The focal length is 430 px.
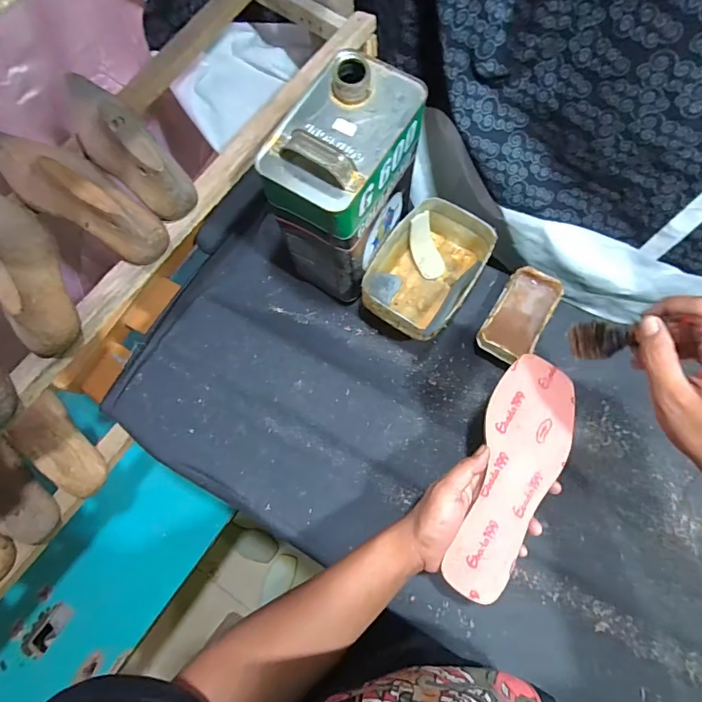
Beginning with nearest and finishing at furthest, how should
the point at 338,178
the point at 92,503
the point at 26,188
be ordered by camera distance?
the point at 338,178, the point at 26,188, the point at 92,503

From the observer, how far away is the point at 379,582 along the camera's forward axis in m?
0.41

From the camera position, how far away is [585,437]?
0.57m

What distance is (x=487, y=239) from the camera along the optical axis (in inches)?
22.77

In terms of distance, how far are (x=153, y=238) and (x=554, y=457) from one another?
45.3cm

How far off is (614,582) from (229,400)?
1.707 feet

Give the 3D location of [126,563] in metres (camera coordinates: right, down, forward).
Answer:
(-0.425, 0.402, 0.811)

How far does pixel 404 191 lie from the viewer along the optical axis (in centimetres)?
55.1

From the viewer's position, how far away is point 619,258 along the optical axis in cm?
70.4

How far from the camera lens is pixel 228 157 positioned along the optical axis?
1.596 ft

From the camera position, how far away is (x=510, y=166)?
2.140 feet

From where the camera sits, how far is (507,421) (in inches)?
17.43

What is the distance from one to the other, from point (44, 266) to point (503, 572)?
0.54m

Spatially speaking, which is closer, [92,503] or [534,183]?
[534,183]

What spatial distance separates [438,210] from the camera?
60.2 cm

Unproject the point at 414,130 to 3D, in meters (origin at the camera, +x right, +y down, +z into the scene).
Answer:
(0.065, -0.227, 0.442)

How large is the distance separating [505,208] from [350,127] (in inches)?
15.25

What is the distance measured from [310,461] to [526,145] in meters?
0.55

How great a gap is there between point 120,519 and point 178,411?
1.293 feet

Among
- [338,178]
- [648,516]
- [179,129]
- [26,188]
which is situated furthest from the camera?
[179,129]

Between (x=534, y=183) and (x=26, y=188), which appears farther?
(x=534, y=183)

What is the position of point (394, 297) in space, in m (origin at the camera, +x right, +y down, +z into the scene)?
(0.062, -0.077, 0.614)

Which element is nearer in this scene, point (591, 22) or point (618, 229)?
point (591, 22)
